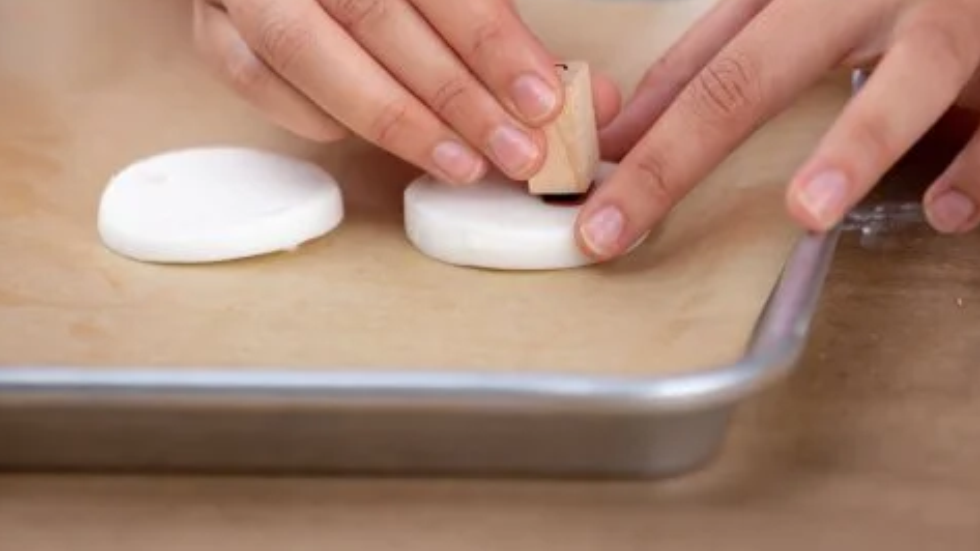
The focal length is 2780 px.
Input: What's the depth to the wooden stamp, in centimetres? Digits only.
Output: 68.5
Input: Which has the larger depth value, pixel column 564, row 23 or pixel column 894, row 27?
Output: pixel column 564, row 23
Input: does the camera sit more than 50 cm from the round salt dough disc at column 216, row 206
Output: Yes
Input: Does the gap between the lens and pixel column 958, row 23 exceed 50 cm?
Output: Yes
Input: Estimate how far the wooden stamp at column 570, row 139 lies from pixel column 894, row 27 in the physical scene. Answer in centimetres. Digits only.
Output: 8.8
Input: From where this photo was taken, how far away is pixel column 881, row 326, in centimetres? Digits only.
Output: 67.2
